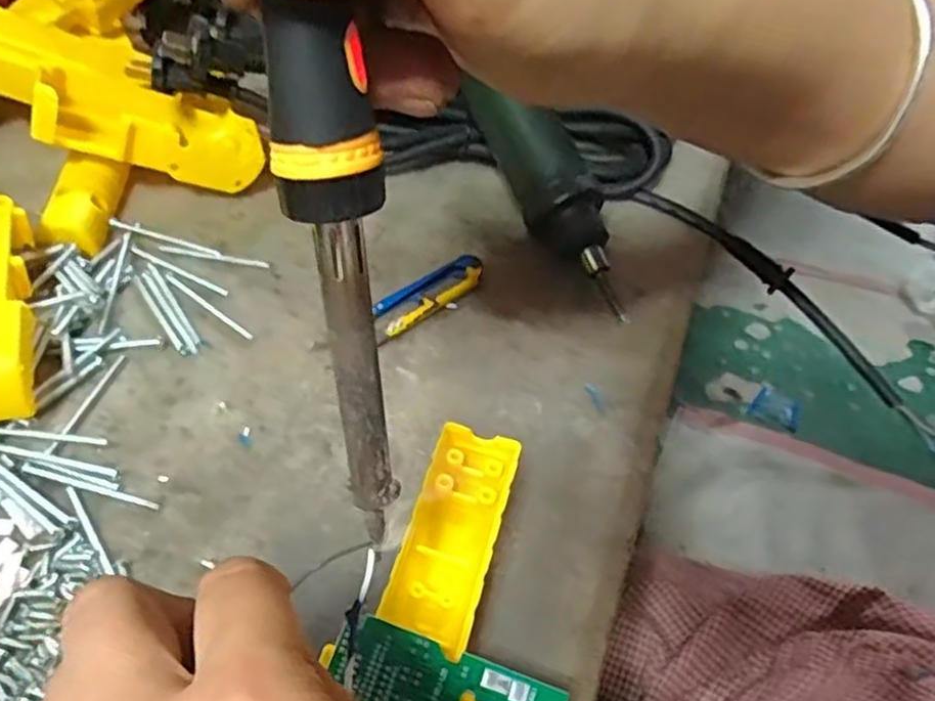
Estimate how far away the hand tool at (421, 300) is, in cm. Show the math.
Edges: (376, 322), (482, 262)
Actual size parallel to the image plane ≈ 6.3 cm
Size in pixels = √((482 - 376)² + (322 - 262)²) = 122 px
Focal length ≈ 740 px
Distance = focal length · actual size / size in pixels = 740 · 6.3 / 122 = 38.2 cm
